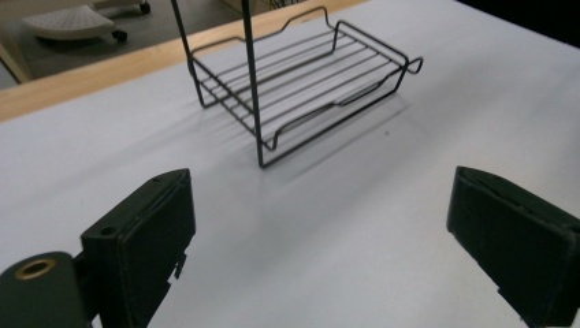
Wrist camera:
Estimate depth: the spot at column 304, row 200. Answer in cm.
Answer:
Maybe 24.8 centimeters.
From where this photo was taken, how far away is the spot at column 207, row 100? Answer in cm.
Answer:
Depth: 32.5 centimeters.
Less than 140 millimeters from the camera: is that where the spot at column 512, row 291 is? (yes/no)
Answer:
Yes.
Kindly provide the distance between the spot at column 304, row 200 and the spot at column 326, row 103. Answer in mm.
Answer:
Close to 131 millimeters.
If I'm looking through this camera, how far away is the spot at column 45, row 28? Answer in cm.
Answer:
About 138.6 centimeters from the camera.
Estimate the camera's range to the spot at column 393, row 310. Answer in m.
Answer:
Looks like 0.195 meters.
